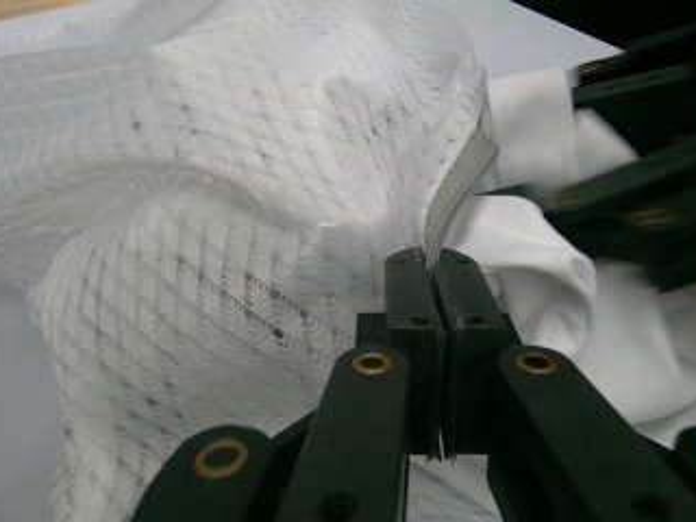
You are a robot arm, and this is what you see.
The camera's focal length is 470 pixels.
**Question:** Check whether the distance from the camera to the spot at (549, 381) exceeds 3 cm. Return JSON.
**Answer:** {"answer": true}

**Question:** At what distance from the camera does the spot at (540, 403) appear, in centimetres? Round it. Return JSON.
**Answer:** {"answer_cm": 6}

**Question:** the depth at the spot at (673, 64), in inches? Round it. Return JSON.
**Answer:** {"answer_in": 5}

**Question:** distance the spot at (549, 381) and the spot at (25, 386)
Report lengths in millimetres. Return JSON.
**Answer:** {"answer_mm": 167}

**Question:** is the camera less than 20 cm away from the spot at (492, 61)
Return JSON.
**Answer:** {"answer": false}

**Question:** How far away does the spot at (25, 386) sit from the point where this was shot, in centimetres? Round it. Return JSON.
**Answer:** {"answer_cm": 16}

